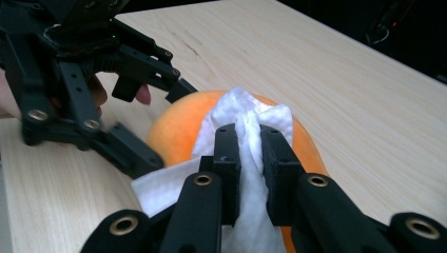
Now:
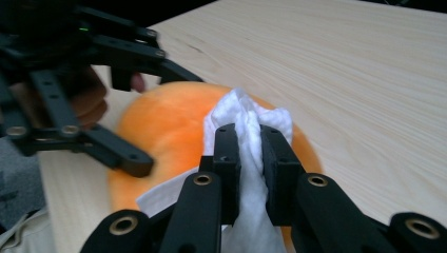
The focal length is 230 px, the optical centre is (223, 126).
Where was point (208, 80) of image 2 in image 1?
[201, 88]
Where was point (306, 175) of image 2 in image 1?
on the gripper
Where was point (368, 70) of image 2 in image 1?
[351, 112]
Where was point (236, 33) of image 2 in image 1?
[235, 42]
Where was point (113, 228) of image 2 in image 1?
on the gripper
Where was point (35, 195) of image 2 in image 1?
out of view
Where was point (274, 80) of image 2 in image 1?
hidden
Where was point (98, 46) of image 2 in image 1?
moved
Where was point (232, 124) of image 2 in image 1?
moved
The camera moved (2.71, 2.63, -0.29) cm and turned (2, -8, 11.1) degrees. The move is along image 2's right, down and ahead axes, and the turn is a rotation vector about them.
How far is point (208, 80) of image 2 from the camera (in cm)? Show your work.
In image 1: (201, 88)
Lens distortion: small
Corrected for the turn = (201, 88) rotated by (-2, 8, -11.1) degrees = (227, 98)
Shift in x = 227 − 208 = 19 px
Pixels from centre = 227 − 223 = 4 px
Depth = (focal length × move right − pixels from centre × move ahead) / shift = (230 × 2.71 − 4 × (-0.29)) / 19 = (623.3 − (-1.16)) / 19 = 624.46 / 19 = 32.9 cm
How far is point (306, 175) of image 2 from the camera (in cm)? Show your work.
In image 1: it moves with the camera, so can't triangulate
Estimated depth ≈ 6.9 cm
